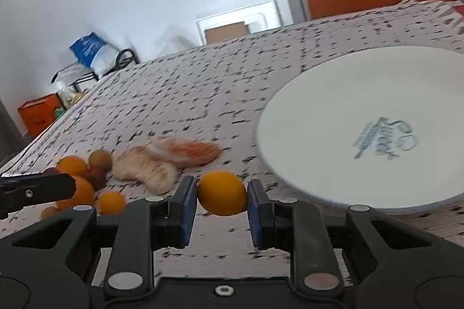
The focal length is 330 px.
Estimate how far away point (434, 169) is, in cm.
19.4
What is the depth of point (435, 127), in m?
0.227
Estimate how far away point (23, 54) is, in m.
2.256
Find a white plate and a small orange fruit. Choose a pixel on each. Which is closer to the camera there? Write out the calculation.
White plate: pixel (390, 123), depth ≈ 25.4 cm
Small orange fruit: pixel (222, 193), depth ≈ 12.5 cm
Compare the depths: 12.5 < 25.4
Answer: small orange fruit
